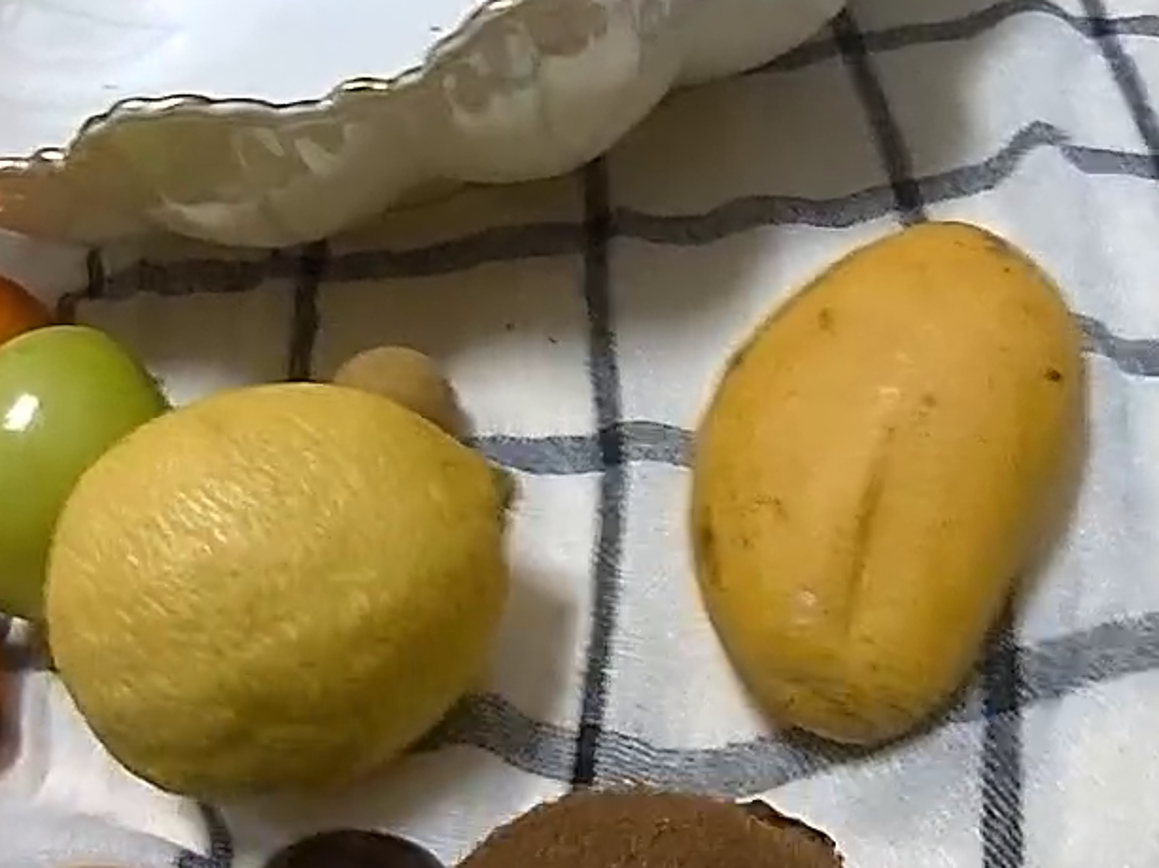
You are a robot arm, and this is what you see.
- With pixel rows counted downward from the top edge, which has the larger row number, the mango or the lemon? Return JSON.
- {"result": "the lemon"}
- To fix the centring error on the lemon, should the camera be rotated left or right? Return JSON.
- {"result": "left"}
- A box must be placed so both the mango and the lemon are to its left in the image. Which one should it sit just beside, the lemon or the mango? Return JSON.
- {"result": "the mango"}
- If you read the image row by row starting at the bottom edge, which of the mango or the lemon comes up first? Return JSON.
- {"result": "the lemon"}
